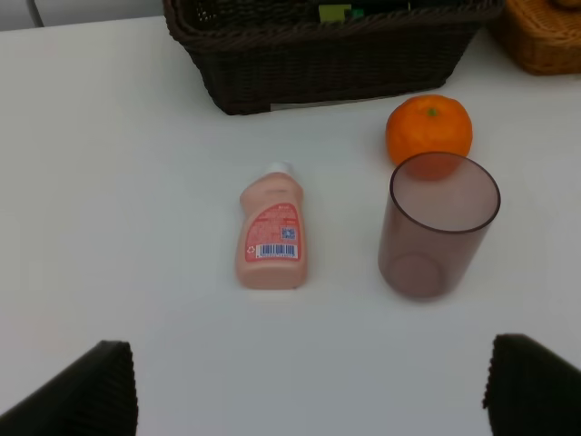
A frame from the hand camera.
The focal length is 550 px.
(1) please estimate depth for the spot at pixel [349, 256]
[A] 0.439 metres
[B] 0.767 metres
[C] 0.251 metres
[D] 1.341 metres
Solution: A
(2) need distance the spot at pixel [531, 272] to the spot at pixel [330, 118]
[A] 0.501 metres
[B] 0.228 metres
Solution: B
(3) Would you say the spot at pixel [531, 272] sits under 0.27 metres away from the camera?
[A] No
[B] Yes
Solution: A
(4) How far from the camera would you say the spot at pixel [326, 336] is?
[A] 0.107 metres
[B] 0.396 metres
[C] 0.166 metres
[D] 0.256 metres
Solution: B
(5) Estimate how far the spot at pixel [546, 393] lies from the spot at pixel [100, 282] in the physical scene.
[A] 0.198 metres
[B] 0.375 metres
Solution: B
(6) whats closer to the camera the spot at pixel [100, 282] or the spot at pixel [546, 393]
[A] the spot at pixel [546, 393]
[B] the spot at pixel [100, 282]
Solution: A
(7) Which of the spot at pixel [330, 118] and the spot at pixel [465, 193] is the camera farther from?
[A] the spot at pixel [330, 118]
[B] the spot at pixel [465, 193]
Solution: A
